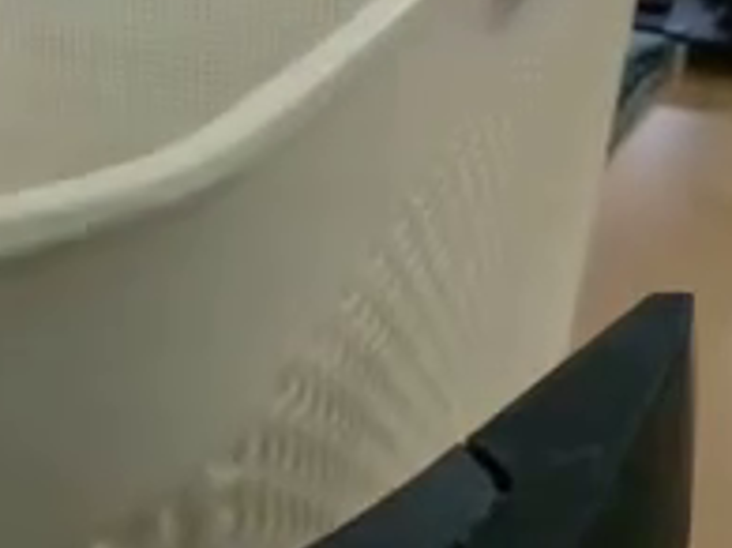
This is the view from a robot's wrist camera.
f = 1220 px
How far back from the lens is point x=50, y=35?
roughly 49.5 cm
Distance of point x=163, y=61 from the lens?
roughly 48.7 cm
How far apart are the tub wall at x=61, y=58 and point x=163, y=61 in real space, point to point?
roughly 3.9 cm
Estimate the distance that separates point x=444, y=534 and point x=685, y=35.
roughly 70.6 cm
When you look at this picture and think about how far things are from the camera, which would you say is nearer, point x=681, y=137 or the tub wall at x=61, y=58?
the tub wall at x=61, y=58
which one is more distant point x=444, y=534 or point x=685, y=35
point x=685, y=35
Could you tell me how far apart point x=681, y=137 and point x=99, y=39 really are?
roughly 30.0 cm
